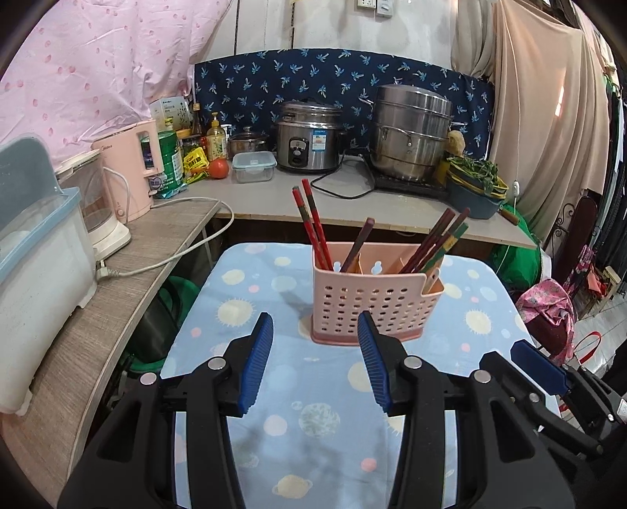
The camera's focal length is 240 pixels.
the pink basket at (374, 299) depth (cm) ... 29
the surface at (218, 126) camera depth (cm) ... 83
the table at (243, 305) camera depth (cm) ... 40
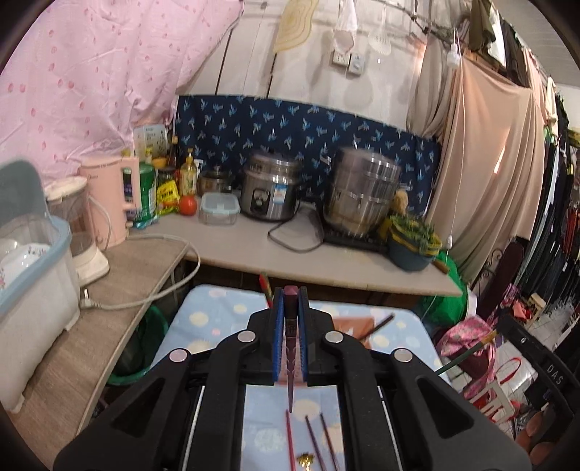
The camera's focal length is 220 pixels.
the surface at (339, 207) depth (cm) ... 81
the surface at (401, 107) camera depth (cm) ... 101
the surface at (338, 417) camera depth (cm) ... 30
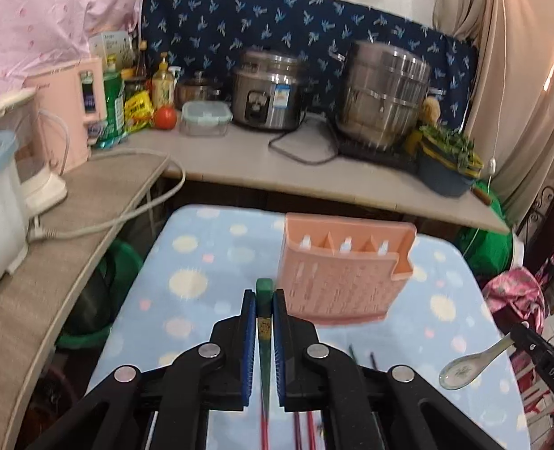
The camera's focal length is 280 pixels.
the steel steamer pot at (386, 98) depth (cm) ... 67
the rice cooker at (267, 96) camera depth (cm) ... 76
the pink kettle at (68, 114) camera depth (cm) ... 43
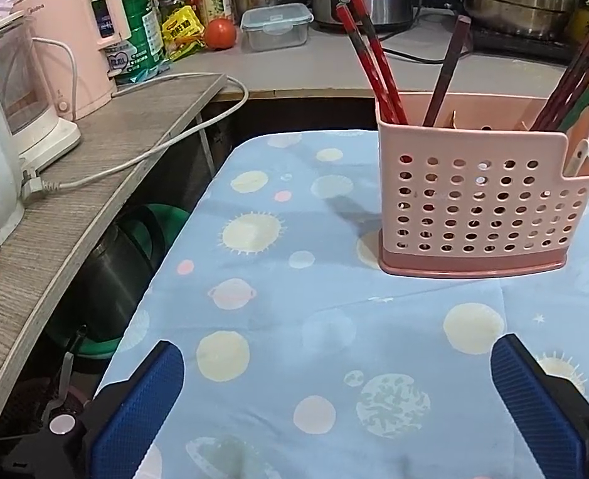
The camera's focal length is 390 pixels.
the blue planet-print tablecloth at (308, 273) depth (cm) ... 35
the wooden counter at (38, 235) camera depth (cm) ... 34
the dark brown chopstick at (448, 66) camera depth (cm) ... 19
